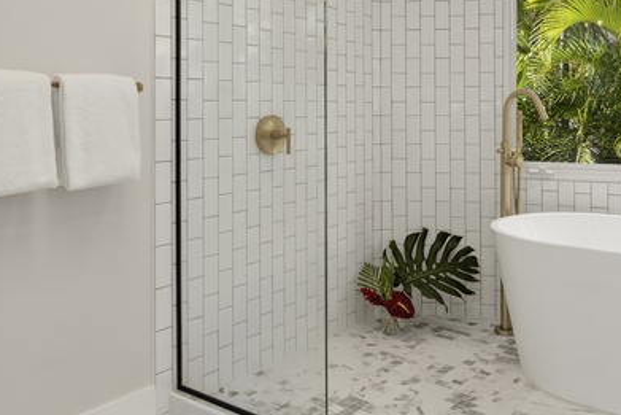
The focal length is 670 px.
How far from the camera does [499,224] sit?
303 cm

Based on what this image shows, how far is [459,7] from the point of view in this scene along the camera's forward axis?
11.6 ft

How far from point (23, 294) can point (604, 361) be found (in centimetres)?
202

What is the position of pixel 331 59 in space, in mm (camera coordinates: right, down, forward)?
(111, -773, 3414)

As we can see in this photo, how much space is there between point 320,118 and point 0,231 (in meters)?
1.06

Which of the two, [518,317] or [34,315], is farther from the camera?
[518,317]

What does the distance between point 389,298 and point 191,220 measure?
1.31 metres

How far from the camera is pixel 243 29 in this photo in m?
2.32

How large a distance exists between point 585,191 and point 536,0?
1084 mm

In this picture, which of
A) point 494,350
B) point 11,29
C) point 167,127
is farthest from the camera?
point 494,350

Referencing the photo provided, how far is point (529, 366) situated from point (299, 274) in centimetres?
111

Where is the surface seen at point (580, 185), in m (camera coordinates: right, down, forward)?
(1.23, -0.11, 3.03)

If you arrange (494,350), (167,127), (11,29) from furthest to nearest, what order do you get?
(494,350) → (167,127) → (11,29)

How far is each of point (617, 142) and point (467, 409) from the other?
1187 millimetres

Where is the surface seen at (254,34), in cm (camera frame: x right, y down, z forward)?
(-19, -61, 231)

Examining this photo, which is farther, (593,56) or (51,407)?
(593,56)

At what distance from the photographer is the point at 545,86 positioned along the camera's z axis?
340 centimetres

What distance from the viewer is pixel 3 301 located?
213cm

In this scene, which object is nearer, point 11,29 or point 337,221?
point 11,29

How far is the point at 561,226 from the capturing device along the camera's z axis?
313 centimetres

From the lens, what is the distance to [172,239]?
8.59 feet

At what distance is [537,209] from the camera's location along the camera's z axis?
133 inches

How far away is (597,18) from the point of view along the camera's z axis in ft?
9.50
